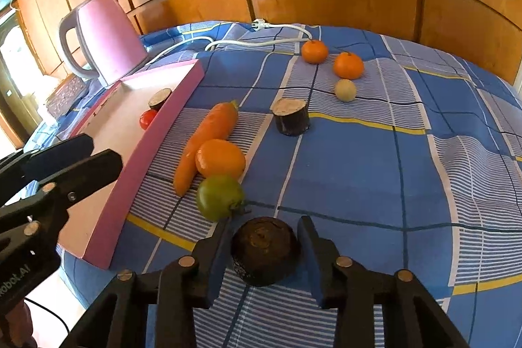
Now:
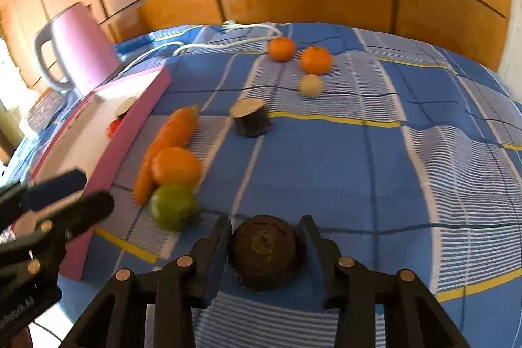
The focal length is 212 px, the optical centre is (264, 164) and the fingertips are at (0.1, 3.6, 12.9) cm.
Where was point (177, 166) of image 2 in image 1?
[222, 159]
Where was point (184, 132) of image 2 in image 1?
[227, 126]
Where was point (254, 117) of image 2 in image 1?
[294, 116]
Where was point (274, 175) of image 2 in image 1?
[313, 172]
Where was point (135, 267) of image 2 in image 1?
[170, 256]
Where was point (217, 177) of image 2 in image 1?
[259, 172]
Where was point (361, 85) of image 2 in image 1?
[390, 93]
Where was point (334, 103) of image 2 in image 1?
[366, 108]
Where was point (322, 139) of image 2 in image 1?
[357, 142]
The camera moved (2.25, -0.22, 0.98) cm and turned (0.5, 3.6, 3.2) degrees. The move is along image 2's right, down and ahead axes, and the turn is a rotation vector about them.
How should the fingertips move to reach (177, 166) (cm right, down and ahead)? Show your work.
Match in image 1: (222, 159)
Lens distortion: too large to triangulate
Depth by eye ≈ 14.4 cm
Right of the camera ≈ -6.2 cm
Down from the camera ≈ 0.2 cm
From the fingertips = (right, down, depth) - fingertips = (-6.2, 0.2, 14.4) - (0.1, 3.6, 12.9) = (-6.3, -3.4, 1.5) cm
Would the fingertips close on that exact spot? no
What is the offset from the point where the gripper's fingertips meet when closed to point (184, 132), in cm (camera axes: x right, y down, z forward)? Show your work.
Match in image 1: (227, 126)
Lens distortion: too large to triangulate
Depth by eye ≈ 17.7 cm
Right of the camera ≈ -7.0 cm
Down from the camera ≈ -2.9 cm
From the fingertips = (right, down, depth) - fingertips = (-7.0, -2.9, 17.7) - (0.1, 3.6, 12.9) = (-7.1, -6.5, 4.8) cm
Would the fingertips close on that exact spot? no
